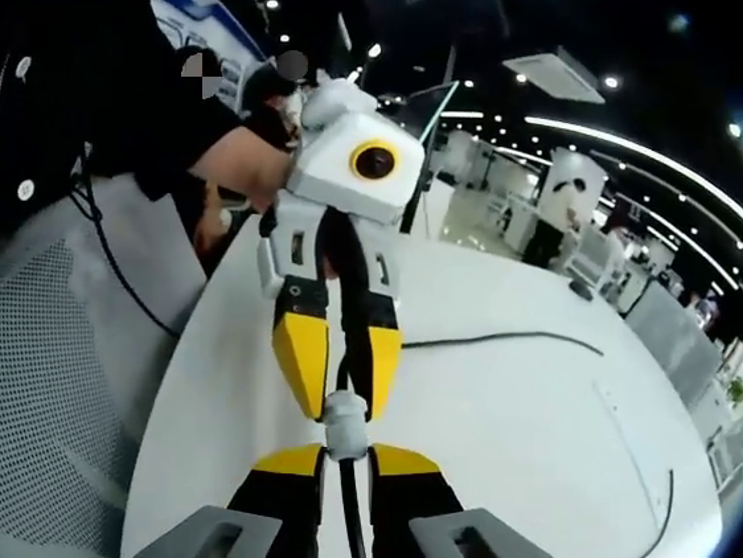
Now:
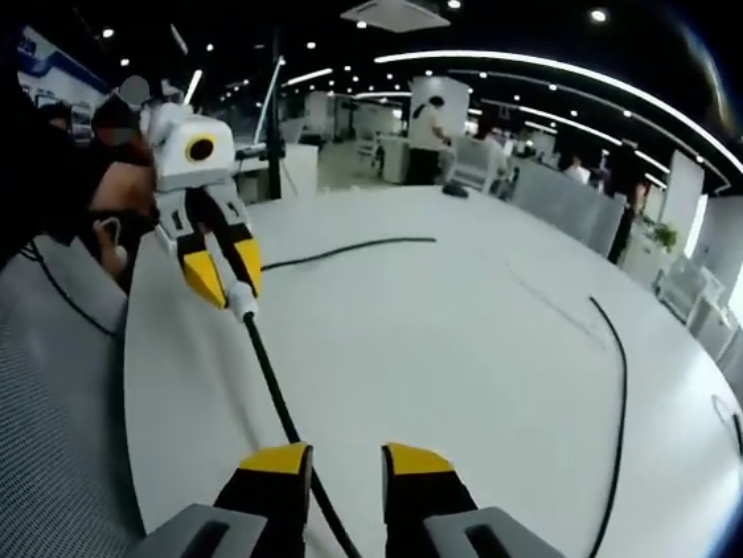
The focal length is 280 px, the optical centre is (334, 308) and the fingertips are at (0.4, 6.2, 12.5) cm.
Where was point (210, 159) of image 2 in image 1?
[381, 183]
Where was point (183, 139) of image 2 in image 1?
[354, 135]
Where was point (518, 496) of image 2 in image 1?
out of view
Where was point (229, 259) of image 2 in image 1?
[348, 339]
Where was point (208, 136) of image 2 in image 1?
[391, 149]
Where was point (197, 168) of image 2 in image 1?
[356, 187]
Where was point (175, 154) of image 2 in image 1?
[334, 150]
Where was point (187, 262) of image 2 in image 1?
[286, 323]
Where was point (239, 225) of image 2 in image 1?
[386, 298]
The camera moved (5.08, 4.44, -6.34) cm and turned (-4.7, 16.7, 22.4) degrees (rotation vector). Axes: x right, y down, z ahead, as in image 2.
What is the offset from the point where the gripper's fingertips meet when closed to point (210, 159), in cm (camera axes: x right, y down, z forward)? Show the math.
Match in image 1: (381, 183)
Lens distortion: too large to triangulate
Depth by eye ≈ 20.1 cm
Right of the camera ≈ -10.8 cm
Down from the camera ≈ -13.0 cm
From the fingertips = (right, down, depth) - fingertips = (-10.8, -13.0, 20.1) - (0.4, 6.2, 12.5) = (-11.2, -19.2, 7.6) cm
Between the fingers? no
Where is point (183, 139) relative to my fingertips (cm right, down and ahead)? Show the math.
Match in image 1: (354, 135)
Lens distortion: too large to triangulate
Depth by eye ≈ 17.8 cm
Right of the camera ≈ -12.8 cm
Down from the camera ≈ -14.3 cm
From the fingertips = (right, down, depth) - fingertips = (-12.8, -14.3, 17.8) - (0.4, 6.2, 12.5) = (-13.2, -20.5, 5.3) cm
Between the fingers? no
